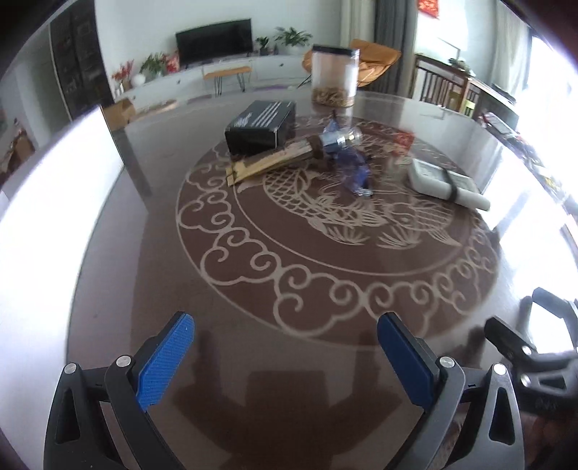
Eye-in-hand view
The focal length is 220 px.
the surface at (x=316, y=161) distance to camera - 0.23 metres
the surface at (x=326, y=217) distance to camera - 0.18 metres
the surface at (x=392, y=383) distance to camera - 0.11 metres
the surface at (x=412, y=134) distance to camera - 0.30 metres
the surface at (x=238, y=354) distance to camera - 0.12 metres
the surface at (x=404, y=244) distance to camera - 0.17 metres
